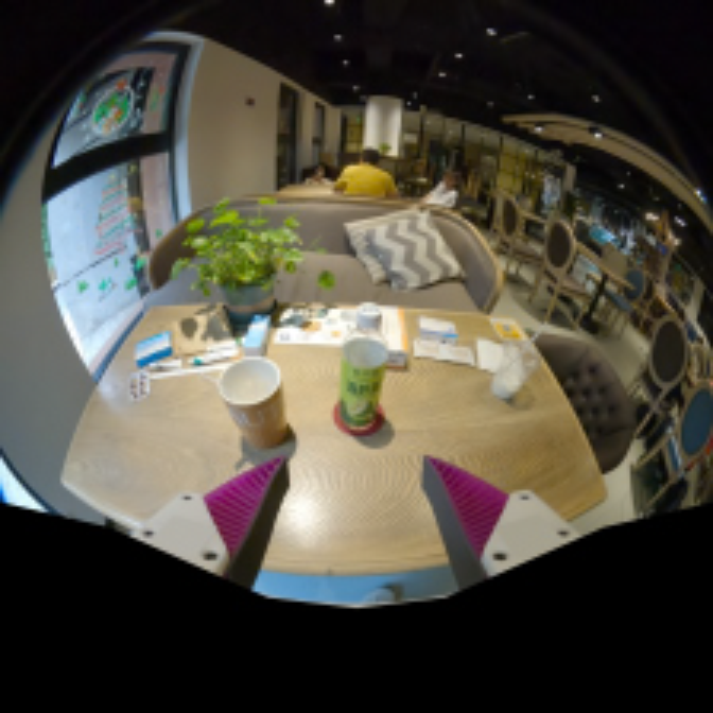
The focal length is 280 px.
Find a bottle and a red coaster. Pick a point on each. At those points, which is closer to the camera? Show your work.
Bottle: at (364, 351), depth ≈ 34.6 cm
Red coaster: at (374, 428), depth ≈ 46.2 cm
Depths: 34.6 < 46.2
Answer: bottle
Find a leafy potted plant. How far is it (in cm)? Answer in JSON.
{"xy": [243, 259], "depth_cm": 52.8}
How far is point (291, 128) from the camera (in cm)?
322.1
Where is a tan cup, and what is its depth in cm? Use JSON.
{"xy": [249, 389], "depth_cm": 39.9}
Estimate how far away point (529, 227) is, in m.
4.351
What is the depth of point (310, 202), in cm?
140.3
